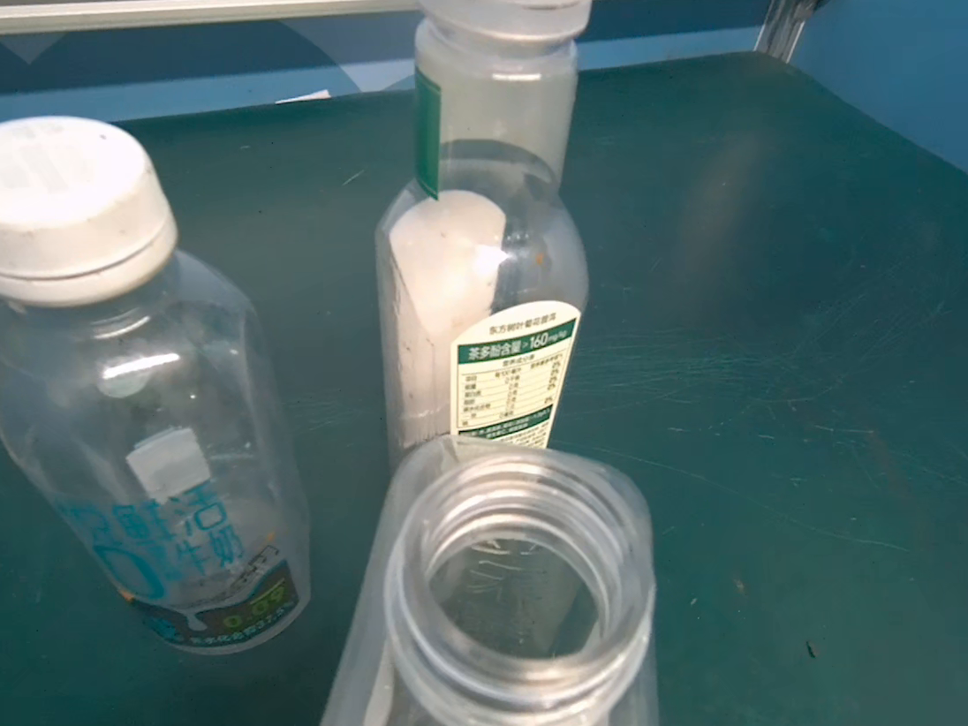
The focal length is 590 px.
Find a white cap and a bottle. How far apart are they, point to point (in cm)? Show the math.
White cap: pixel (47, 198), depth ≈ 11.3 cm
Bottle: pixel (124, 356), depth ≈ 13.0 cm
Gap in the image plane ≈ 2.6 cm
Depth gap = 13.0 − 11.3 = 1.7 cm
Total distance = √(gap in the image plane² + depth gap²) = √(2.6² + 1.7²) = 3.1 cm
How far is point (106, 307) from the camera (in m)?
0.124
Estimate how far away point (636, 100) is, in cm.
55.9
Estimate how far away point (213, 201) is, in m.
0.385
